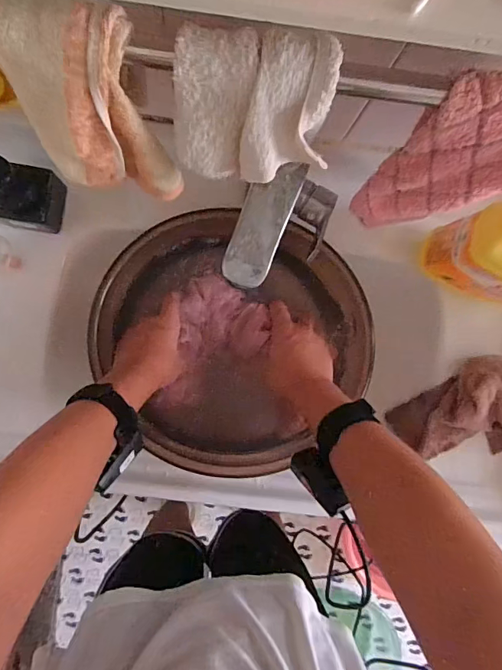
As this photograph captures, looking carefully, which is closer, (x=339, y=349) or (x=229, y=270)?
(x=229, y=270)

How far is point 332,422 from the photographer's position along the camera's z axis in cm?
44.3

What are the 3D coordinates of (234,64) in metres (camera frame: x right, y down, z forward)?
(-0.010, -0.166, 0.259)

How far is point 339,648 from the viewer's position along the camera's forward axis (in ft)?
1.781

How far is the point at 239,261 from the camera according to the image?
361mm

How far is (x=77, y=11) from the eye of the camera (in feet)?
0.780

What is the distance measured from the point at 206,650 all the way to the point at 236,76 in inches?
20.52

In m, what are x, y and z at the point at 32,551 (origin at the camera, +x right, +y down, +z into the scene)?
(-0.147, 0.145, 0.295)

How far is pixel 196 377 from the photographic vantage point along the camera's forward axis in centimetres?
55.1

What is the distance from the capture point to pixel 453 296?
595 millimetres

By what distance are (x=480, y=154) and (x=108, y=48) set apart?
0.261 m

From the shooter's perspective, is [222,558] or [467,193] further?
[222,558]

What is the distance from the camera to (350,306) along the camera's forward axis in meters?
0.566

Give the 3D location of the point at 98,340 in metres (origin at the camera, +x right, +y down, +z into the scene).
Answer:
(-0.180, 0.005, 0.507)

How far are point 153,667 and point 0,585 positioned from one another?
0.261 meters

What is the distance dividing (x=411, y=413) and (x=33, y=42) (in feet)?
1.897

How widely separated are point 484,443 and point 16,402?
2.039 feet

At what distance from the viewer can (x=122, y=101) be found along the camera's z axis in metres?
0.286

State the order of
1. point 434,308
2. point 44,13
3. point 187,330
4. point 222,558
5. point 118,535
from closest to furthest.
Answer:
1. point 44,13
2. point 187,330
3. point 434,308
4. point 222,558
5. point 118,535

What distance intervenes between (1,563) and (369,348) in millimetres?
429

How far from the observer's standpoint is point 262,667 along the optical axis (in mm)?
453

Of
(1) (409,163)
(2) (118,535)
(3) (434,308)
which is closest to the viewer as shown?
(1) (409,163)

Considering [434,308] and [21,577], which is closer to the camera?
[21,577]
